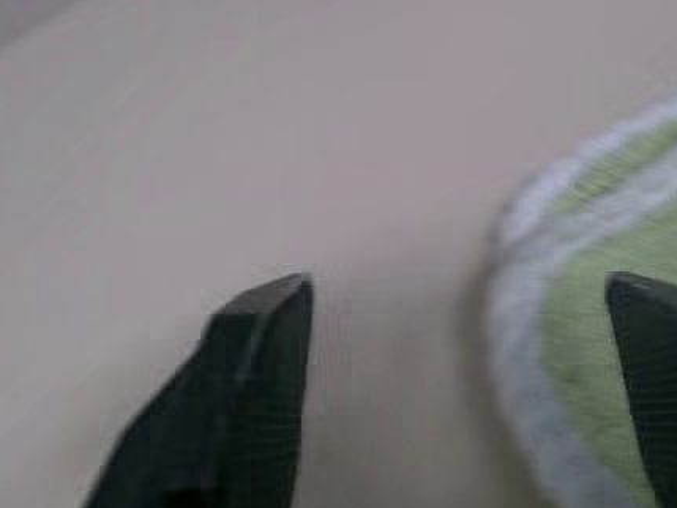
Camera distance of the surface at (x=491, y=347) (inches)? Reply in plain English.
The surface at (x=491, y=347) lies at roughly 5.2 inches from the camera.

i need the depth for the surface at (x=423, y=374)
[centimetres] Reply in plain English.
Looking through the camera, the surface at (x=423, y=374) is about 13.4 centimetres away.

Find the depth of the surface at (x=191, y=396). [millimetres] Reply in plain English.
The camera is separated from the surface at (x=191, y=396) by 71 millimetres.

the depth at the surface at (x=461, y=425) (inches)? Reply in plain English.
The distance between the lens and the surface at (x=461, y=425) is 4.8 inches.

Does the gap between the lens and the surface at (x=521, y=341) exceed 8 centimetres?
Yes.

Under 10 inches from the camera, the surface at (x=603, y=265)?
Yes.

